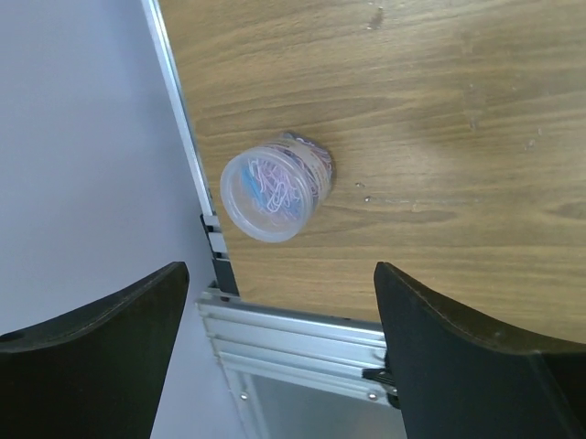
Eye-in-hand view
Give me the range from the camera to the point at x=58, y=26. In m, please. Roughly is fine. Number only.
0.23
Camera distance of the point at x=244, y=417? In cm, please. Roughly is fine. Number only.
45
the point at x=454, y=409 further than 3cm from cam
Yep.
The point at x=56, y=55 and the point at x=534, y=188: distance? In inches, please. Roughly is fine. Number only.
12
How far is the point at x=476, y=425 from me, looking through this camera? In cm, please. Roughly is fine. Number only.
7
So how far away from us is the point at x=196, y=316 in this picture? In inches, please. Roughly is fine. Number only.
15
